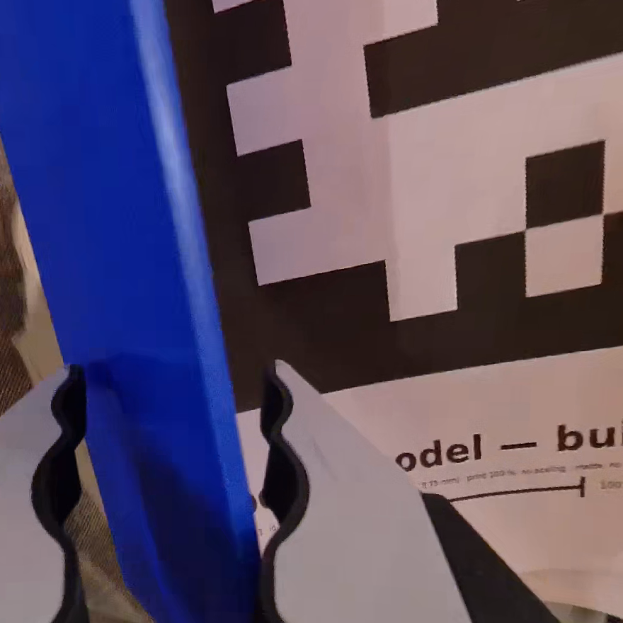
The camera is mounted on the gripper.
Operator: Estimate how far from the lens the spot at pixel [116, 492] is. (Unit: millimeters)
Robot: 146 mm
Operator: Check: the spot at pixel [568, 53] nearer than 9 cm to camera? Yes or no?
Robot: no
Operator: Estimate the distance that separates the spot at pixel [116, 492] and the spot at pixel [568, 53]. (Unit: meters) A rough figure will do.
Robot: 0.18 m
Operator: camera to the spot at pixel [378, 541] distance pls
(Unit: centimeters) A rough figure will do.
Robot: 8 cm
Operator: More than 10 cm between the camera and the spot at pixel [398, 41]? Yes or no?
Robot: yes
